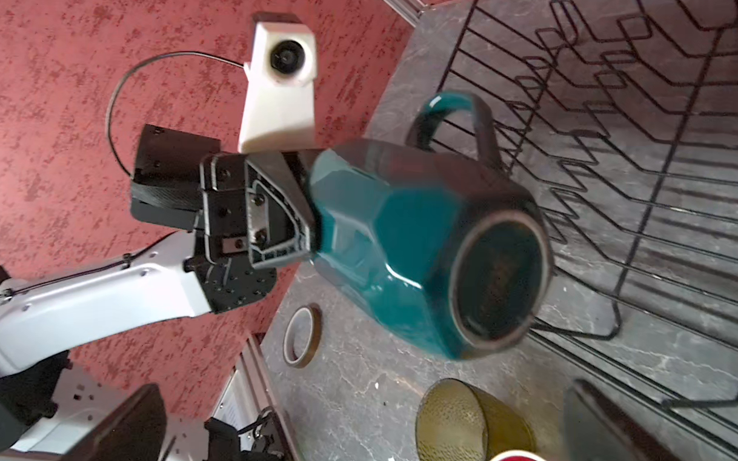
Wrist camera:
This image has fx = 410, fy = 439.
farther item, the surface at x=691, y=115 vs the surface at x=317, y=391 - The surface at x=317, y=391
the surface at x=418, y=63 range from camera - 72.8 cm
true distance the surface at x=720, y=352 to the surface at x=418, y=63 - 58.5 cm
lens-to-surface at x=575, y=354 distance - 35.8 cm
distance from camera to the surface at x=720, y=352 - 29.5 cm
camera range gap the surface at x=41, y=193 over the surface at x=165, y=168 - 34.1 cm
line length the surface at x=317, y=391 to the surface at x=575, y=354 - 38.9 cm
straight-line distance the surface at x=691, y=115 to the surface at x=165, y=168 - 43.4 cm
